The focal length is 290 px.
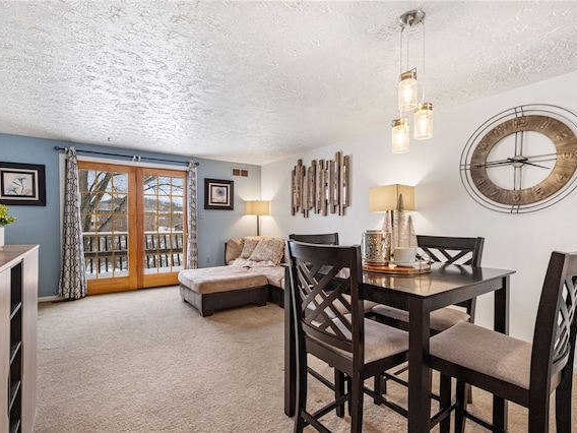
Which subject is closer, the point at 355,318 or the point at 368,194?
the point at 355,318

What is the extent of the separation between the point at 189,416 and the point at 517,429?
1.90 metres

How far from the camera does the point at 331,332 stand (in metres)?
1.42

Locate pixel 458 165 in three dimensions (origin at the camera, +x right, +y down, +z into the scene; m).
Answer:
(1.74, -0.53, 2.99)

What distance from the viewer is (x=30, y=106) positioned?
2.87 m

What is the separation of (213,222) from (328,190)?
94.2 inches

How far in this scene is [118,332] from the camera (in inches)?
117

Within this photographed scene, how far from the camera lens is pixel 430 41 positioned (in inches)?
74.2

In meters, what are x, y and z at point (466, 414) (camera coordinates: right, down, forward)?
(0.89, 0.99, 1.46)

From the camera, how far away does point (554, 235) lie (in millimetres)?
2442

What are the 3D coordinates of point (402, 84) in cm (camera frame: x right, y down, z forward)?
(62, -72, 159)

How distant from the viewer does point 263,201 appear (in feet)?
18.5

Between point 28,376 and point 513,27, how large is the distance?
333 centimetres

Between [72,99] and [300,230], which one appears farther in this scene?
[300,230]

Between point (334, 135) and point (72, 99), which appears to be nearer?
point (72, 99)

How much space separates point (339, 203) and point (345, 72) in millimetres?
2223

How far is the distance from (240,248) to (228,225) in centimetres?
68

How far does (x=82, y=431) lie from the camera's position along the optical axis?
1.58 m

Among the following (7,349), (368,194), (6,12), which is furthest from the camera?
(368,194)

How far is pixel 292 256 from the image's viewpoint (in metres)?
1.47

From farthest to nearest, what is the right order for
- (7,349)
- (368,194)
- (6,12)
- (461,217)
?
(368,194), (461,217), (6,12), (7,349)

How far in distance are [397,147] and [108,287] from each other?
15.6ft

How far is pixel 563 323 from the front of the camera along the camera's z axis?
3.80 feet
